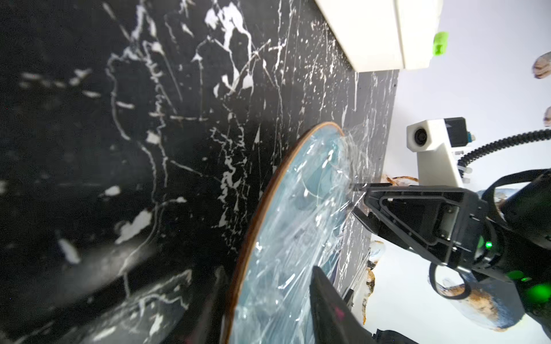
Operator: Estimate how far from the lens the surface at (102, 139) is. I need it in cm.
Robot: About 6.9 centimeters.
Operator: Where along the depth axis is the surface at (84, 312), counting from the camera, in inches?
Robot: About 2.9 inches.
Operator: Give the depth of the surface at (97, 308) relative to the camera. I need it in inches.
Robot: About 3.0 inches.
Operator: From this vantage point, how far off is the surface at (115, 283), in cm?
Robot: About 8.0 centimeters.
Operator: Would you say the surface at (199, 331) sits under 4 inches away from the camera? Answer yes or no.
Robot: Yes.
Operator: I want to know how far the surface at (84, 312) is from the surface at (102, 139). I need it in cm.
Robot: About 6.3 centimeters.
